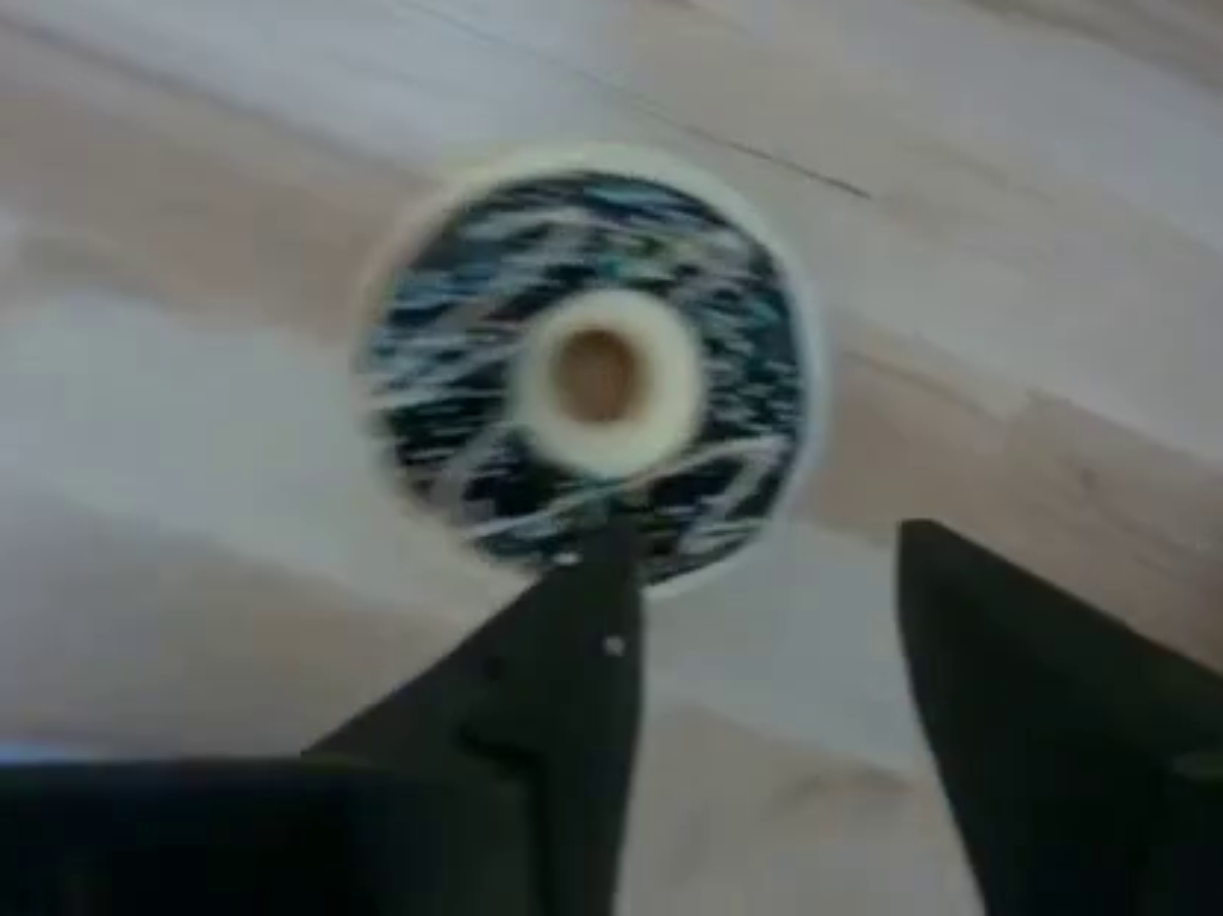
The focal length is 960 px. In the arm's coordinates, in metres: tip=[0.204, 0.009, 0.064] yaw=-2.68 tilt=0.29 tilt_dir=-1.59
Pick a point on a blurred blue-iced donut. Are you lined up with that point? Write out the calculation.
Blurred blue-iced donut: at (590, 402)
Going straight down, the gripper lands at: (696, 466)
Error right in the image ≈ -0.018 m
Error up in the image ≈ 0.011 m
Image right, in the arm's axes = (cos(yaw), sin(yaw)) = (cos(-2.68), sin(-2.68)) = (-0.895, -0.445)
Image up, in the arm's axes = (-sin(yaw), cos(yaw)) = (0.445, -0.895)
Move = error right * image right + error up * image up = -0.018 * (-0.895, -0.445) + 0.011 * (0.445, -0.895) = (0.021, -0.002) m
Goal = tip + move = (0.204, 0.009) + (0.021, -0.002) = (0.225, 0.007) m
Length of the move = sqrt(0.021^2 + (-0.002)^2) = 0.021 m
Lined up (within 0.02 m)? 0.021 >= 0.02, so no
